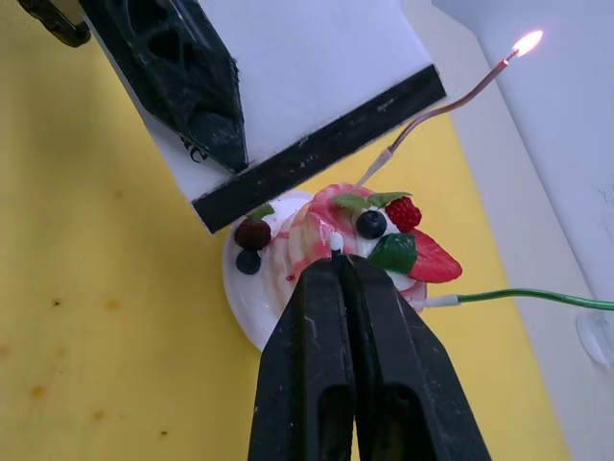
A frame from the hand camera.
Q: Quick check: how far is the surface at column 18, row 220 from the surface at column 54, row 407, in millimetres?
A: 82 mm.
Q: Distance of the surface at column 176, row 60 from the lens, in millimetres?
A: 100 mm.
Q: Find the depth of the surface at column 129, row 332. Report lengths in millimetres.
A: 172 mm.
